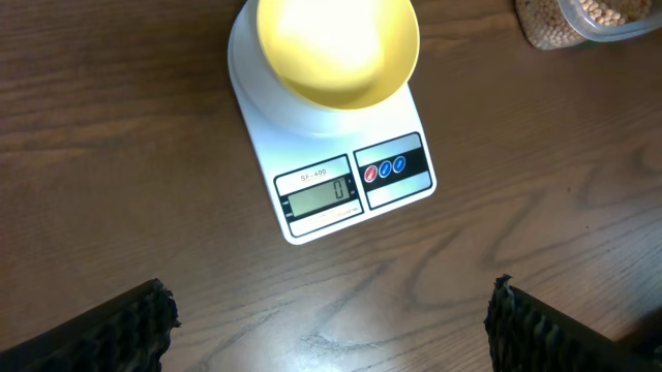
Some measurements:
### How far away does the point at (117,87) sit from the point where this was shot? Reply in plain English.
About 27.6 cm.

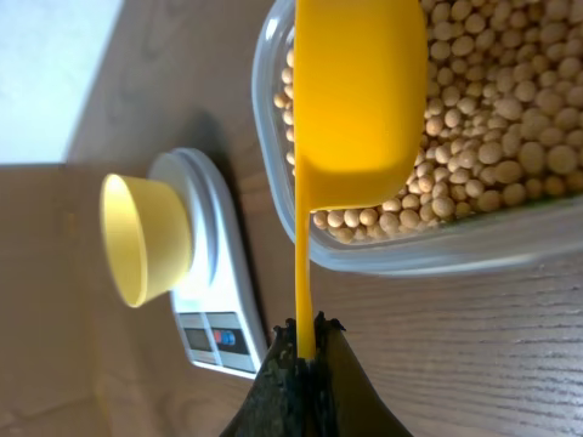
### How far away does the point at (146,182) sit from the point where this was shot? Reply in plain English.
About 33.9 cm.

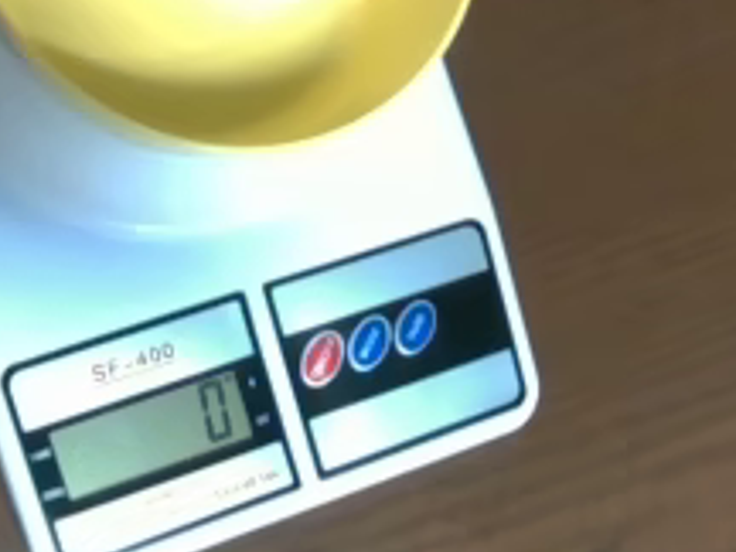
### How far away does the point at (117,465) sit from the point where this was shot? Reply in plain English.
About 27.7 cm.

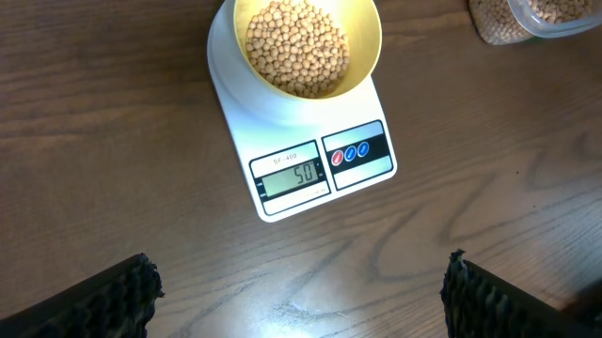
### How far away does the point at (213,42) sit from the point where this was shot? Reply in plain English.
About 26.1 cm.

